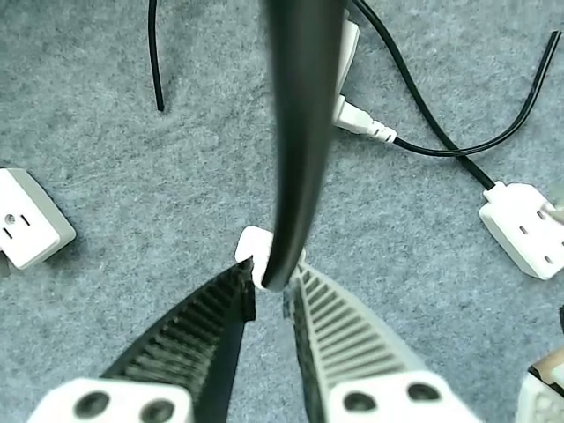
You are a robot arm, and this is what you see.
- Tell me if the white outlet block seen at 26,229 is beyond 50 cm from the camera. Reply YES or NO.
= NO
- Is the spot at pixel 174,88 in excess of 45 cm from the lens? Reply YES or NO.
= NO
- what's the real distance the white outlet block seen at 26,229 to the spot at pixel 482,315
Give it in centimeters. Leave out the unit.
= 26.0
- Find the distance between the spot at pixel 307,251 and the camera. Give it in centimeters. Leave out the unit.
= 23.2
- How far away from the viewer does the spot at pixel 461,52 sit, in centimeters? Leave out the unit.
= 21.5
- Can you measure the spot at pixel 487,354 to the spot at pixel 307,251, in centimeters? Leave out the unit.
= 12.7
- From where this photo was taken, how far away is the spot at pixel 487,354, in centimeters? Leave out the unit.
= 24.3
